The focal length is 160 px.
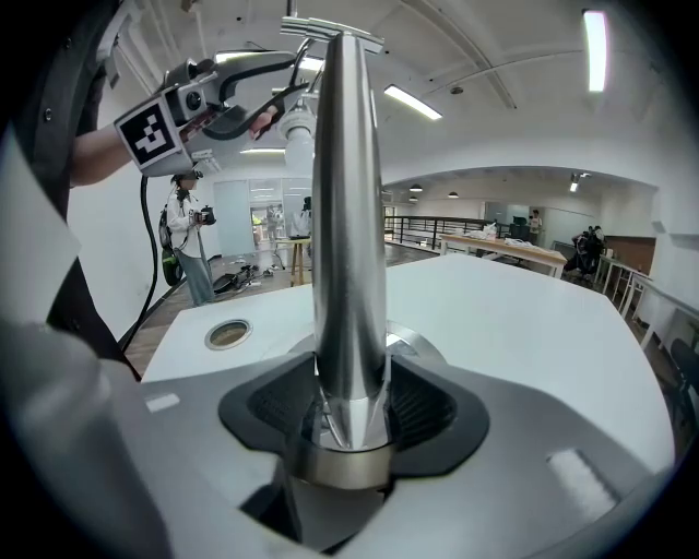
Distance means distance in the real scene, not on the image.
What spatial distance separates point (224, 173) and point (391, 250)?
547.2 cm

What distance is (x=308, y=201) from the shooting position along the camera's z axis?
2.04m

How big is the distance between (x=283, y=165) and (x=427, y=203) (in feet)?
16.61

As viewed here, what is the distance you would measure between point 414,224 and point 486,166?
8.523ft

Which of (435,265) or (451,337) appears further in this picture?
(435,265)

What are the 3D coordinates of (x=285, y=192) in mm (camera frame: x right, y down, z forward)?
(-2271, -2697, 4755)

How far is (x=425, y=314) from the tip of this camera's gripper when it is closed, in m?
0.19

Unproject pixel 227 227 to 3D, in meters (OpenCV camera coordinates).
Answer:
(-3.951, -1.486, 4.209)

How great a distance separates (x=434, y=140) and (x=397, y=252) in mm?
3092

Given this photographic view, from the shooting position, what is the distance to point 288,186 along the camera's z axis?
4.74 meters

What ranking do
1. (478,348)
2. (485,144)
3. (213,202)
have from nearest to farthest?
(478,348) → (485,144) → (213,202)

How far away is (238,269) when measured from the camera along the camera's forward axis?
120.84 inches

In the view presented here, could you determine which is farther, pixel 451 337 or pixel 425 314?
pixel 425 314

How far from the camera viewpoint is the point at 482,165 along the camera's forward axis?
250.7 centimetres

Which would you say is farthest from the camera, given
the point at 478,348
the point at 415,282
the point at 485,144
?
the point at 485,144

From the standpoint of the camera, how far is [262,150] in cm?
314.8

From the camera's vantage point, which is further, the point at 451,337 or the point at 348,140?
the point at 451,337

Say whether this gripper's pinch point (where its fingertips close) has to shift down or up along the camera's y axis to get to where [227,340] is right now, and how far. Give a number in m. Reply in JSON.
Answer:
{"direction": "down", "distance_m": 0.035}

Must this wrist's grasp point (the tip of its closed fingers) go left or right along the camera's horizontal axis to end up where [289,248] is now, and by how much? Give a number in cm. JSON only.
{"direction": "left", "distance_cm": 170.4}

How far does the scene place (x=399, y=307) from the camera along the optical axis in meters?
0.27

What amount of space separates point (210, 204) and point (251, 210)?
4.211 feet

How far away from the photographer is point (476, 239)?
1359 millimetres

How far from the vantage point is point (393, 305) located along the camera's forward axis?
0.28m

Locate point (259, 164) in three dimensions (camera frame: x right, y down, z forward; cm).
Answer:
(-296.3, -343.6, 405.1)

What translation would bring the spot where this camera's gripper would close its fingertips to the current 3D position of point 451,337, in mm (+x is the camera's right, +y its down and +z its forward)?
(137, 32, 90)

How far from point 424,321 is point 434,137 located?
4935 mm

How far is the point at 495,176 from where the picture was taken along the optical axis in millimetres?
3637
